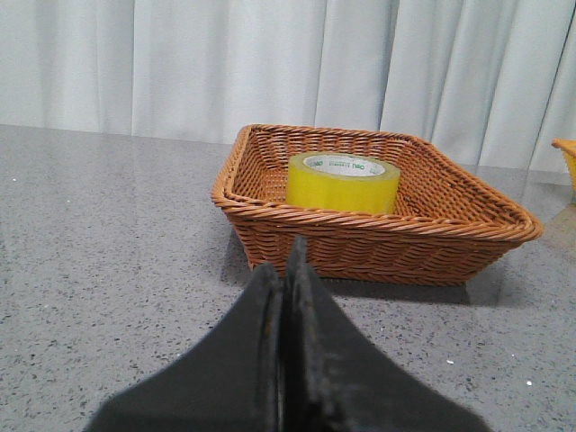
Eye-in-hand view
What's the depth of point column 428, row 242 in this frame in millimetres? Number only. 307
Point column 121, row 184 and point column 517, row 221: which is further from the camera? point column 121, row 184
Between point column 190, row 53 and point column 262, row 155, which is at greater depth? point column 190, row 53
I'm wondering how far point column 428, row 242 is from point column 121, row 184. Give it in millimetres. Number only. 373
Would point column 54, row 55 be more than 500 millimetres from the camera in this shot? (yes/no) yes
